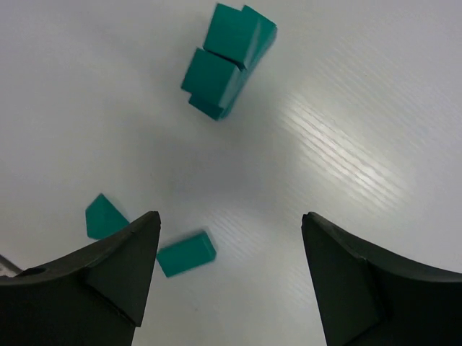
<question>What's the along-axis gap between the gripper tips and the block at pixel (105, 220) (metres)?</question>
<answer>0.051</answer>
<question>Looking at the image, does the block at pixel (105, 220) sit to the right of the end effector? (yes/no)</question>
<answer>No</answer>
